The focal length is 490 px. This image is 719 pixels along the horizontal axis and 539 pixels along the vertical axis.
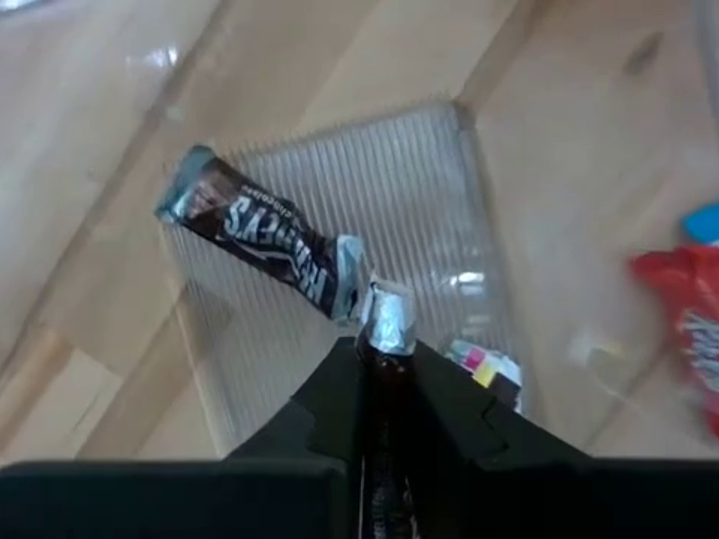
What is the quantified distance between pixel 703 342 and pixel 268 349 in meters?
0.154

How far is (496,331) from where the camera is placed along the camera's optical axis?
0.184m

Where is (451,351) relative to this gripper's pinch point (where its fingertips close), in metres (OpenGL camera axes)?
(0.029, -0.010, -0.071)

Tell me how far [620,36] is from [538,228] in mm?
73

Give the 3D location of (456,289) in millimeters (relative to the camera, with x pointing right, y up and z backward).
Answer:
(36, -8, -184)

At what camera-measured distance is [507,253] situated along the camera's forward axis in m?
0.184

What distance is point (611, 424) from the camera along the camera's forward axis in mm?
189

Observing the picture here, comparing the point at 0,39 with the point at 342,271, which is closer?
the point at 342,271

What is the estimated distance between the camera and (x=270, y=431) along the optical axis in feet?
0.210

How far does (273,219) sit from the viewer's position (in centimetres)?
16.7

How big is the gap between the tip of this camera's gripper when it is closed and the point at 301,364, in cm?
8.5

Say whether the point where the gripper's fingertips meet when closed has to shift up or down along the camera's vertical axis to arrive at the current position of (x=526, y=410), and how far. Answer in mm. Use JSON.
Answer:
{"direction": "down", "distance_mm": 34}

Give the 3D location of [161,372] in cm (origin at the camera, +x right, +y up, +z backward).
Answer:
(-8.0, -4.1, -19.0)

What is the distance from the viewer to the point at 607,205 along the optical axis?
182mm

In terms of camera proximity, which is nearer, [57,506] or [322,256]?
[57,506]

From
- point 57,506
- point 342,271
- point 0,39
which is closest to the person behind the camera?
point 57,506

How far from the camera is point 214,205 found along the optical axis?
0.169 meters

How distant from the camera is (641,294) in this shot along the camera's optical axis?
0.605 ft

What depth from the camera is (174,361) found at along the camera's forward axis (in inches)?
7.47

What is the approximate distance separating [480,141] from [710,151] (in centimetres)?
8.2

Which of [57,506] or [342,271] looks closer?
[57,506]

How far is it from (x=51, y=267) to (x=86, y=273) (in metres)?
0.015

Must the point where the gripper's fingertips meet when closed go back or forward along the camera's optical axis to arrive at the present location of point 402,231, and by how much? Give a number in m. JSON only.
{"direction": "forward", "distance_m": 0.073}

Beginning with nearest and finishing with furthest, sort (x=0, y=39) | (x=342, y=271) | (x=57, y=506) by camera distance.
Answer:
1. (x=57, y=506)
2. (x=342, y=271)
3. (x=0, y=39)

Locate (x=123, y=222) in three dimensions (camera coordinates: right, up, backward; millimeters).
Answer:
(-93, 18, -185)

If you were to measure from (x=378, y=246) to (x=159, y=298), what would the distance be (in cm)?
8.8

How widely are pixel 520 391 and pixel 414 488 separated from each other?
98 millimetres
